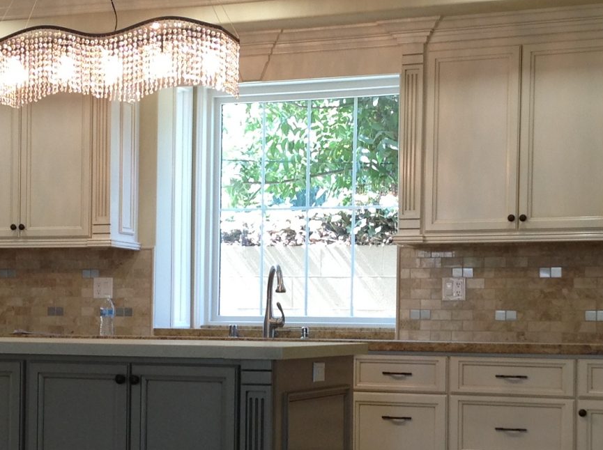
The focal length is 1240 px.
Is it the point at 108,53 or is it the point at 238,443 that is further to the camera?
the point at 108,53

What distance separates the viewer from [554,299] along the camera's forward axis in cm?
592

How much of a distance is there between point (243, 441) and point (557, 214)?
2.54 m

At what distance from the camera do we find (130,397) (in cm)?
380

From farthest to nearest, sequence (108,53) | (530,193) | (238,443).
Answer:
(530,193)
(108,53)
(238,443)

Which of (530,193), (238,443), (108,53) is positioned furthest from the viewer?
(530,193)

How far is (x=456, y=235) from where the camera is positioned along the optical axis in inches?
230

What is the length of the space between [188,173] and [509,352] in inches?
88.3

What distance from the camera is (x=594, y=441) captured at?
520 cm

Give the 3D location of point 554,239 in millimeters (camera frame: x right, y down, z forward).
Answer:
(1140, 73, 5706)

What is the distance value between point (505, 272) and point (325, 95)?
1.34 meters

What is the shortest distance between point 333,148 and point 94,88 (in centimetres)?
192

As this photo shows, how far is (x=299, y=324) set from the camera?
6.39 m

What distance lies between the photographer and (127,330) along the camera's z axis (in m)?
6.56

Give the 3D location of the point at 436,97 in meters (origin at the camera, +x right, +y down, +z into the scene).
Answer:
(0.63, -0.59, 5.94)

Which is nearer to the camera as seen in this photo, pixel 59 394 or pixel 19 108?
pixel 59 394

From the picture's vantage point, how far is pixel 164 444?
3.75 m

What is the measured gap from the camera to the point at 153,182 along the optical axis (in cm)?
661

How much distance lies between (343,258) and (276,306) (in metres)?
0.43

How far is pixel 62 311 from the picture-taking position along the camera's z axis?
6.73 metres

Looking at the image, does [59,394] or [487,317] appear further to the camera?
[487,317]

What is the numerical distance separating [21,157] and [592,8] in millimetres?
2961

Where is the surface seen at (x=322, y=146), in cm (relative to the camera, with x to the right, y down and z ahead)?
(11, -41, 657)
